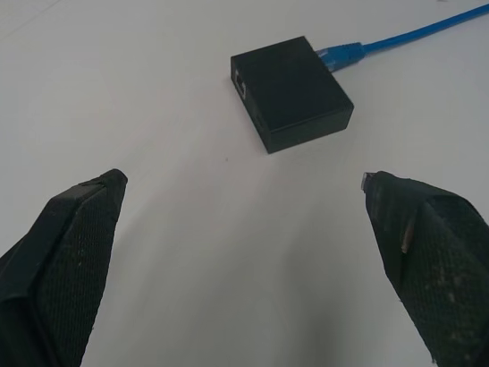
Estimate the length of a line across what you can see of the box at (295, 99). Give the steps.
True size ≈ 5.5 cm
Edges: (269, 46), (315, 138)
Size in the image = √((315 - 269)² + (138 - 46)²) = 103 px
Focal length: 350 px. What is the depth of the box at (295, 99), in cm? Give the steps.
Depth = focal length · true size / size in the image = 350 · 5.5 / 103 = 18.7 cm
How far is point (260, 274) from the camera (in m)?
0.14
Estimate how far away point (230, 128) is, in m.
0.19
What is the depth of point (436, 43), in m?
0.20
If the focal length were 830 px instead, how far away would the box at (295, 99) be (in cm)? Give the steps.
Depth = focal length · true size / size in the image = 830 · 5.5 / 103 = 44.3 cm
